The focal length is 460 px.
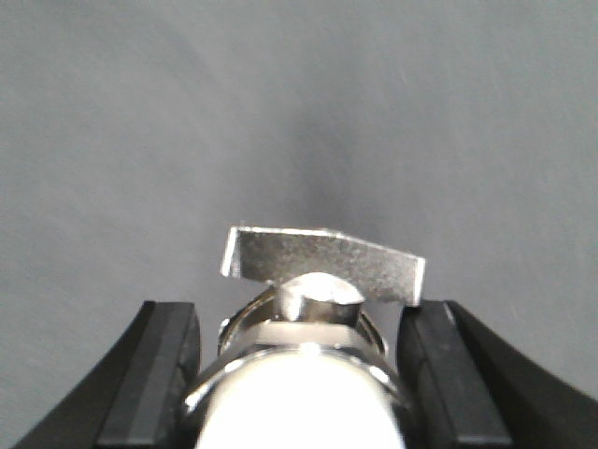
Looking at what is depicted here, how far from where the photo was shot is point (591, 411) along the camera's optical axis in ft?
0.250

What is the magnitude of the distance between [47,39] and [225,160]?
0.228 metres

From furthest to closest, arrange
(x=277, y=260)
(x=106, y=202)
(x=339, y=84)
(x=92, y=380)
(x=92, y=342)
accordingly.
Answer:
(x=339, y=84)
(x=106, y=202)
(x=92, y=342)
(x=277, y=260)
(x=92, y=380)

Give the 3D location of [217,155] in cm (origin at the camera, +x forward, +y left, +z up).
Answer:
(44.4, 7.7, 5.1)

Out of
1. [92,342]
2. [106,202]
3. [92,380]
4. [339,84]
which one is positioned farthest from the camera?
[339,84]

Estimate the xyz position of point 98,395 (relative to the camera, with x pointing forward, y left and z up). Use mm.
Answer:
(87, 37, -35)

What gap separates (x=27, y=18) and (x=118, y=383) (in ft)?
1.707

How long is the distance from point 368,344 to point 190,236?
0.333m

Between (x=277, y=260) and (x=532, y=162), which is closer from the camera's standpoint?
(x=277, y=260)

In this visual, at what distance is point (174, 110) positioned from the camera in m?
0.458

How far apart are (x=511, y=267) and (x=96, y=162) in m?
0.389

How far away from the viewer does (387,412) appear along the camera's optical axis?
0.083 meters

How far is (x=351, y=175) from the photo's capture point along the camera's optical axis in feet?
1.447

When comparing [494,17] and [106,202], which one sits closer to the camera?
[106,202]

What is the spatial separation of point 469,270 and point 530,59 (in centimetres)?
24.2

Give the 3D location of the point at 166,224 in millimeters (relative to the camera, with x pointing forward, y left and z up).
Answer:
(420, 119, -14)

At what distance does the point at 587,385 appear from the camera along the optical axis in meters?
0.376

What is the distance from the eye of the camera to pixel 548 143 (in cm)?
45.3

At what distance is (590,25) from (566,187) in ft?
0.654

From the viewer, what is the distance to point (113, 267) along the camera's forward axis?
0.407 metres

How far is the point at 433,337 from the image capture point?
0.337 feet

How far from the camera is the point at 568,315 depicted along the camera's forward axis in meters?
0.394

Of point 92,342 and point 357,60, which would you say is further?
point 357,60
